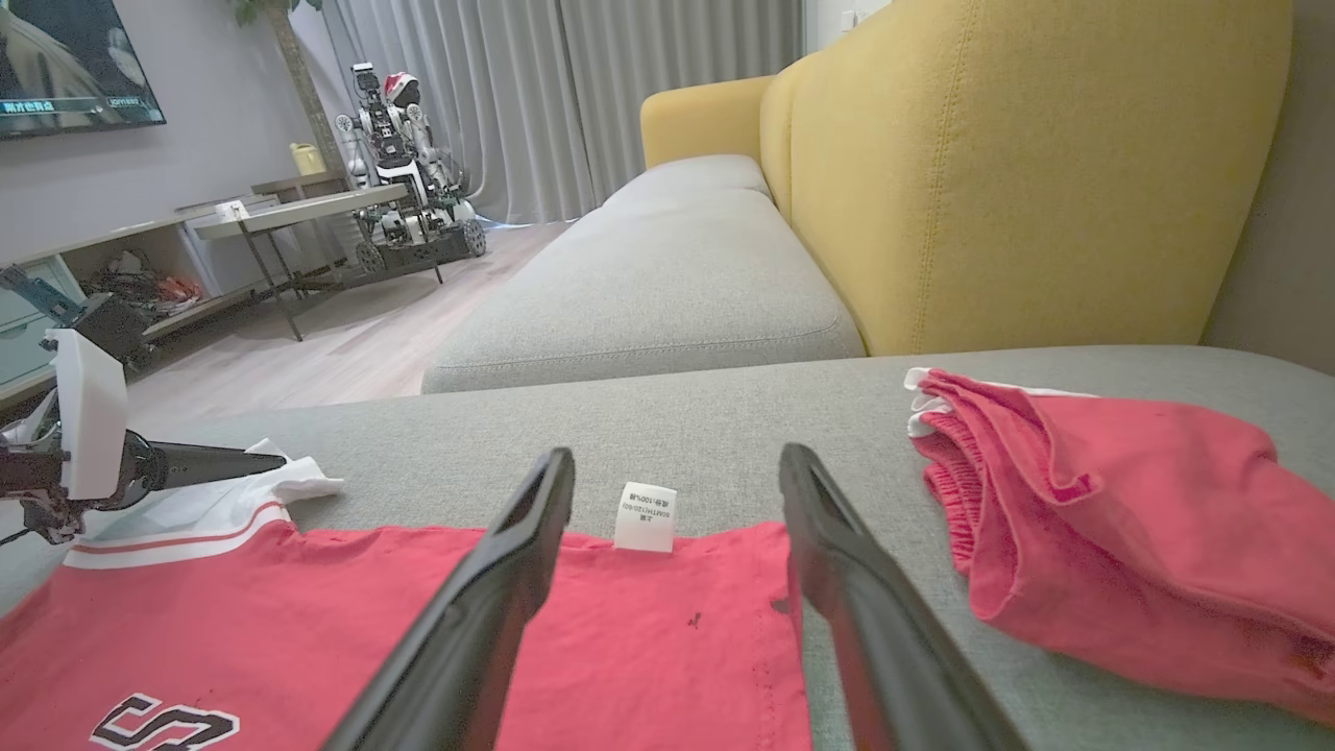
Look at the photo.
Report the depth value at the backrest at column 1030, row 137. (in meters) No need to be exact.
0.42 m
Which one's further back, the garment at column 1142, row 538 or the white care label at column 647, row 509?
the white care label
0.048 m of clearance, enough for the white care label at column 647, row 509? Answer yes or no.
yes
